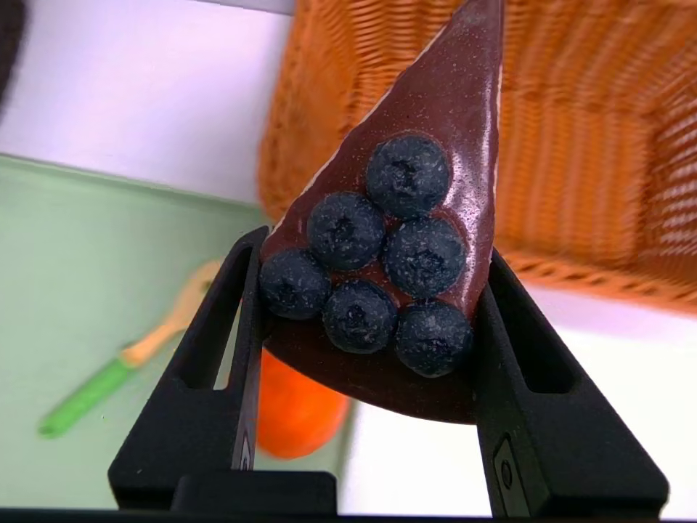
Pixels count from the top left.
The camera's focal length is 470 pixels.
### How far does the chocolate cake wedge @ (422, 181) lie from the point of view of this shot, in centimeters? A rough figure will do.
The camera is 10 centimeters from the chocolate cake wedge @ (422, 181).

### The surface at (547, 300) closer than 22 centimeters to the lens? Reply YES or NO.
NO

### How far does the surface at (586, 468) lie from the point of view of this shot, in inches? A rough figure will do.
About 3 inches.

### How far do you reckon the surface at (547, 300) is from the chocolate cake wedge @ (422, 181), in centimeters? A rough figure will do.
They're about 28 centimeters apart.

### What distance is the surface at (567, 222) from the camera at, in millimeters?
I'd say 345 millimeters.

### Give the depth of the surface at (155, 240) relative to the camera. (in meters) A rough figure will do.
Looks like 0.34 meters.

